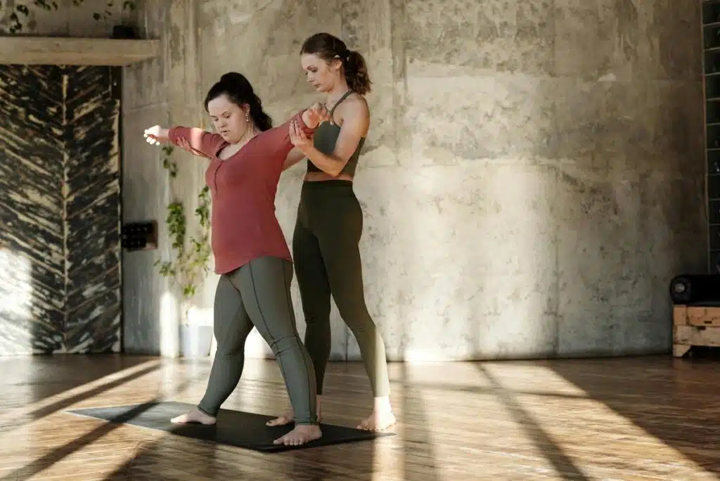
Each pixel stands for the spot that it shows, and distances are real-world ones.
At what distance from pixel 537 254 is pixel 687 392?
8.26 feet

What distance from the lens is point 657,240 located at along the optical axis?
7.94 m

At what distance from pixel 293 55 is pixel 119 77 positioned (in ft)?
7.66

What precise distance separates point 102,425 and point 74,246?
5454 mm

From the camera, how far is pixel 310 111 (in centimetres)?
351

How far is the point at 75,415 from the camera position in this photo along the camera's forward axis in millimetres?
4723

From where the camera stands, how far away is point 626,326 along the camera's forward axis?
7840 mm

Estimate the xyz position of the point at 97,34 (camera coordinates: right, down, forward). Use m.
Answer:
(-2.30, -1.81, 9.37)

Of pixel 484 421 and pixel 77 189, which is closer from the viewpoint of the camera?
pixel 484 421

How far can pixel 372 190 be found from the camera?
7.62 metres

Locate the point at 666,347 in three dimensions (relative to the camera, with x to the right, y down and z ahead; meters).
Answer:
(2.28, 0.80, 7.96)

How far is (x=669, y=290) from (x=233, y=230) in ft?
16.1

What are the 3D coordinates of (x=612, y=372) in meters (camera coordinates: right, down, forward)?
(1.52, 0.80, 6.47)

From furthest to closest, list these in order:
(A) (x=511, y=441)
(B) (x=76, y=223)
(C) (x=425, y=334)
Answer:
(B) (x=76, y=223) → (C) (x=425, y=334) → (A) (x=511, y=441)

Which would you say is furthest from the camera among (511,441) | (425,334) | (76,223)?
(76,223)

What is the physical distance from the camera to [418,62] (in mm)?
7637

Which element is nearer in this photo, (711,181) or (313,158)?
(313,158)

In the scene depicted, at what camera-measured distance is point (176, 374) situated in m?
6.97

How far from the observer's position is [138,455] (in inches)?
139

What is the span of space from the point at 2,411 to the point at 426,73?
3.95 m

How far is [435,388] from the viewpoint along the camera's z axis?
225 inches

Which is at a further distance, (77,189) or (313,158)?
(77,189)

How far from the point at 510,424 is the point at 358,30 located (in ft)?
13.8
